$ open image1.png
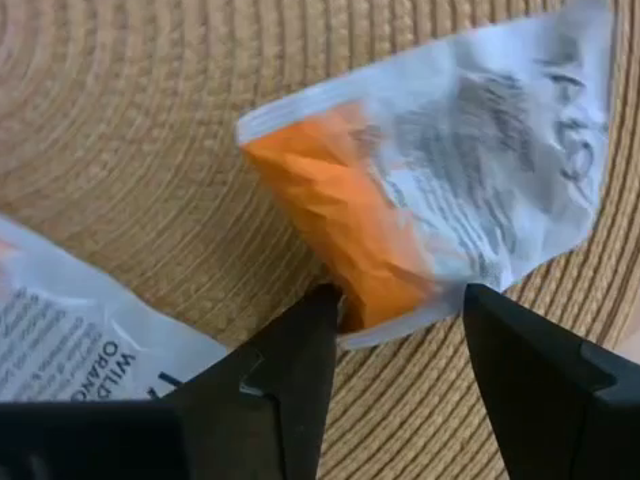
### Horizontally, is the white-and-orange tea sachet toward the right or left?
right

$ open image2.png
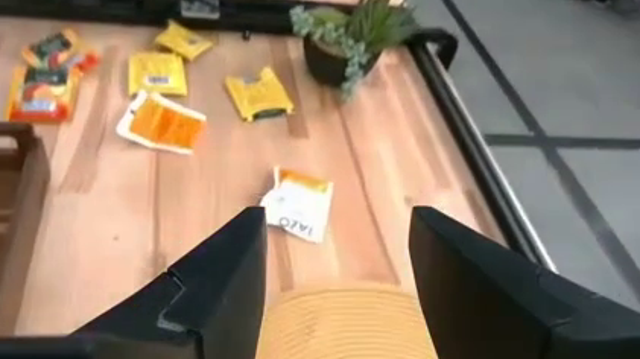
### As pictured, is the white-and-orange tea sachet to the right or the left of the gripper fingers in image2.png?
left

